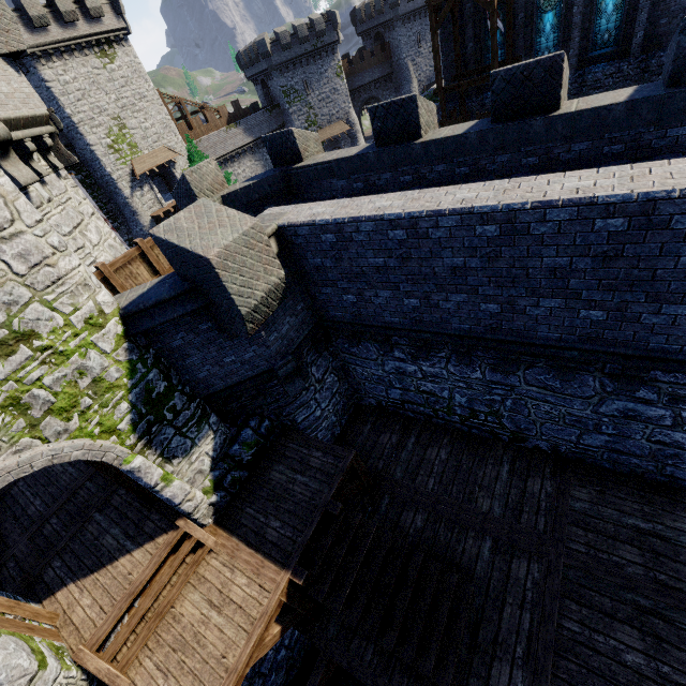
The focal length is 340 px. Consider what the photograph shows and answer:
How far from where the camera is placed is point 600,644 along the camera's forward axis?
6.29 meters

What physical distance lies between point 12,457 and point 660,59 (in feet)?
105

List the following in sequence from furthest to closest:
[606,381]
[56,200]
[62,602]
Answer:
[56,200] → [62,602] → [606,381]

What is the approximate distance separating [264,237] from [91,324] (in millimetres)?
3302

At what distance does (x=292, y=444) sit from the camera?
30.0 ft

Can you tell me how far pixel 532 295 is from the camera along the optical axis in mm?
5621

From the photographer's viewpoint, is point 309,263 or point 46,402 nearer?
point 46,402

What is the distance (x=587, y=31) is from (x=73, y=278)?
95.9ft

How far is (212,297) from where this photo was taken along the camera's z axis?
628 centimetres

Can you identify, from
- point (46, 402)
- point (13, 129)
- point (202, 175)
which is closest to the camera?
point (46, 402)

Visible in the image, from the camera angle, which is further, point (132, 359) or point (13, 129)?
point (13, 129)

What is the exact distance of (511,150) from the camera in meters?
7.80

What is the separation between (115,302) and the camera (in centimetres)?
627

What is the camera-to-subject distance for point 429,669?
6.39m

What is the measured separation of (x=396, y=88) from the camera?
54844 millimetres

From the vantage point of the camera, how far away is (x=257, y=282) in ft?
21.0

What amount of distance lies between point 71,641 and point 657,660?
10.7 meters

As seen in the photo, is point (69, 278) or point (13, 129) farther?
point (13, 129)

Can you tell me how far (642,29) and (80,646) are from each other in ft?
110

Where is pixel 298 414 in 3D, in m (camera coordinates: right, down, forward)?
(-1.27, 2.04, 9.81)

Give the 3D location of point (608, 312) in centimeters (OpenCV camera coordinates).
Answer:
(403, -46, 521)

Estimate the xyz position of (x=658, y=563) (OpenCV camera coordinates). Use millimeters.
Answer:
(6288, 4387, 6832)

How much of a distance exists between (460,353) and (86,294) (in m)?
7.37
